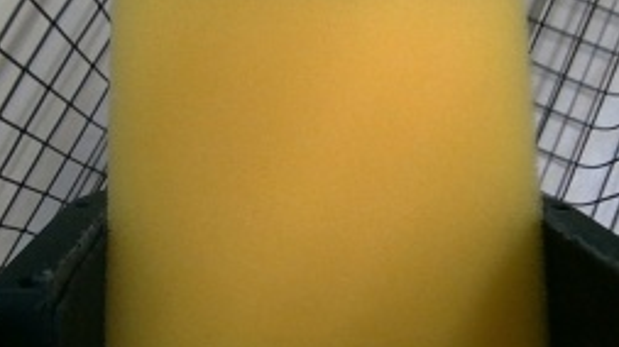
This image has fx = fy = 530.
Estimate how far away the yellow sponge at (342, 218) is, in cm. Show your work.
Physical size ≈ 6.7 cm
Opposite edges: (111, 218), (537, 218)
Size in the image = 537 − 111 = 426 px
Distance from the camera = focal length × physical size ÷ size in the image = 530 × 6.7 ÷ 426 = 8.3 cm
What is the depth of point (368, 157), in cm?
8.2
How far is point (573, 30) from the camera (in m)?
0.172
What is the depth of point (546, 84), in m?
0.169
